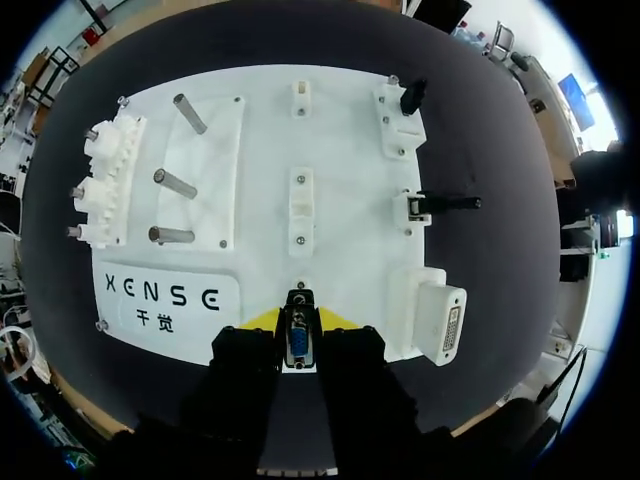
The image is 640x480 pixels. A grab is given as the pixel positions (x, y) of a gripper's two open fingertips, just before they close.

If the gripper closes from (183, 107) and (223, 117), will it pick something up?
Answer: Yes

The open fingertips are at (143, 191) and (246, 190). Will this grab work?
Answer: Yes

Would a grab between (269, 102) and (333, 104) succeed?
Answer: Yes

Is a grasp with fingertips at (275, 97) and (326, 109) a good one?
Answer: Yes

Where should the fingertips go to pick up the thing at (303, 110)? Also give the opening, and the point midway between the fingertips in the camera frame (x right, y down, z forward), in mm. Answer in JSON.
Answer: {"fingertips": [[277, 99], [326, 104]], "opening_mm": 38, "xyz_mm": [-5, -103, 141]}

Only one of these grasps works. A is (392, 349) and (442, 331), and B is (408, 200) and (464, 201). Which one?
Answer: B

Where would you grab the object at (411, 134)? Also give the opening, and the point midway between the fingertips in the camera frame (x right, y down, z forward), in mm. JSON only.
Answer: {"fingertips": [[426, 251], [431, 161]], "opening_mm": 52, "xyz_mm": [66, -16, 100]}

